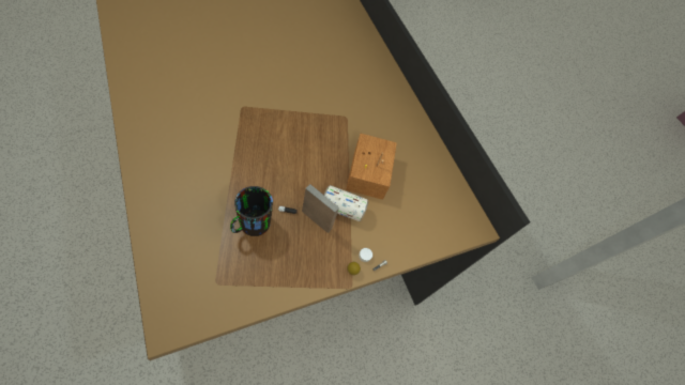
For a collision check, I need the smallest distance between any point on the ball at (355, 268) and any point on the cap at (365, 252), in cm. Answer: 2.1 cm
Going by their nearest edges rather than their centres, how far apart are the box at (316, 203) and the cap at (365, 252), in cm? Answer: 10.0 cm
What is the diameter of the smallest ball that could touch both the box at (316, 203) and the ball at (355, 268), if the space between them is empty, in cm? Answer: 10.5 cm
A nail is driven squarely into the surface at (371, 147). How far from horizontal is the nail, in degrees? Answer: 89°
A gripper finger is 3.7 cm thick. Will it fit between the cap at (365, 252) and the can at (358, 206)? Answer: yes
